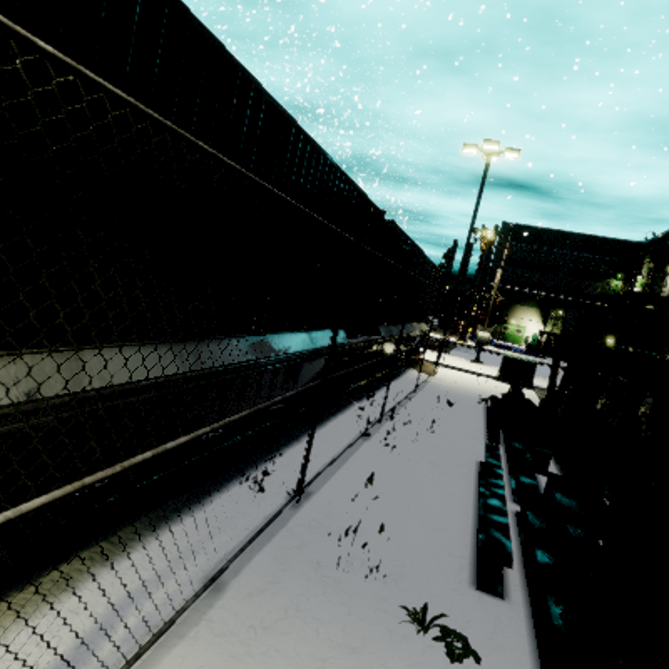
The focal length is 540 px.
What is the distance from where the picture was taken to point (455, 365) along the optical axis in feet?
84.5

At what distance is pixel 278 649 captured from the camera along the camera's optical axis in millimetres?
3694

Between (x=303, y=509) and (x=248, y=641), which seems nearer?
(x=248, y=641)

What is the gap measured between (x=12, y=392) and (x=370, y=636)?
10.5 ft

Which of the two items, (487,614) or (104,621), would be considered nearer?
(104,621)

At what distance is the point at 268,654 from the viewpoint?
11.9ft

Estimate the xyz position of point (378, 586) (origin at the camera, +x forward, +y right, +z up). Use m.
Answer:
(4.90, 0.38, -2.31)

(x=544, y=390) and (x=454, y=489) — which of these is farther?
(x=544, y=390)

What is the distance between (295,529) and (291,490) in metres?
0.80

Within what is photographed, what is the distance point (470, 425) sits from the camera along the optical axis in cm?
1330

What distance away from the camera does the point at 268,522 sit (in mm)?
5284

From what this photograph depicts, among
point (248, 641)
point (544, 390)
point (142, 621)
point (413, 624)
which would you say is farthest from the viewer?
point (544, 390)

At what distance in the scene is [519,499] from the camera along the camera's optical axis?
27.0 ft

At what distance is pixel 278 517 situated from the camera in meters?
5.61

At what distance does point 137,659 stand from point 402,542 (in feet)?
11.3

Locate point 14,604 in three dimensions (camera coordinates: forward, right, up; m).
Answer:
(3.12, -2.03, -1.72)

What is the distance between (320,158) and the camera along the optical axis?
22.6 feet

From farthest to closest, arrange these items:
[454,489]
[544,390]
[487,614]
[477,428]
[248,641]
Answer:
[544,390] > [477,428] > [454,489] > [487,614] > [248,641]

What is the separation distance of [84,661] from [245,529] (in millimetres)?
2185

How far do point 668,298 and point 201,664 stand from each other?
59.8 metres

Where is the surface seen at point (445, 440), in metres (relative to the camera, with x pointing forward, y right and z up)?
(11.17, 2.19, -2.20)

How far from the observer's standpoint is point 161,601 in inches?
145

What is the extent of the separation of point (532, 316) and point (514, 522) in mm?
68505
